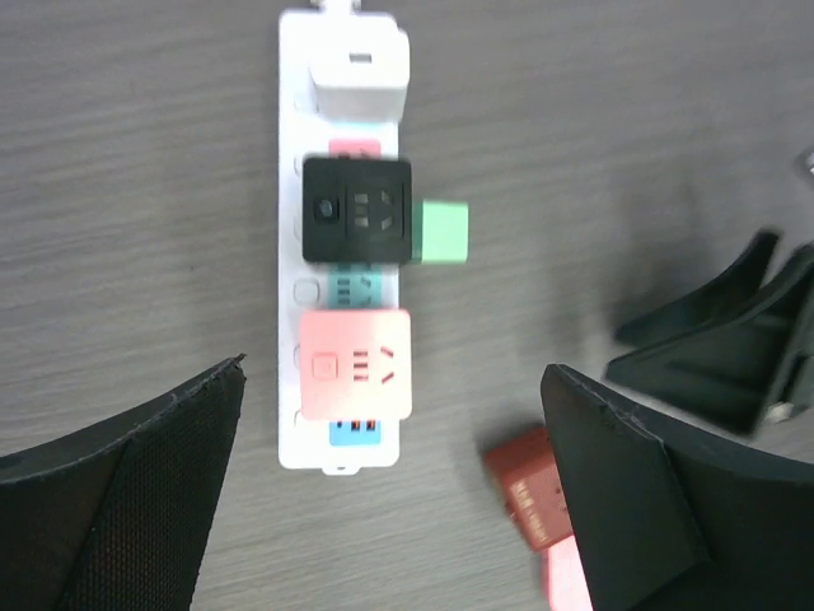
Which way should the gripper move sideways to get away from the socket, left or right?
=> Right
Is the black cube plug at [358, 211] to be moved right or left in the image to line up with the gripper, which stays still?
=> Right
Along the horizontal axis, does the white plug at [363, 78] sit right of the gripper?
=> Nope
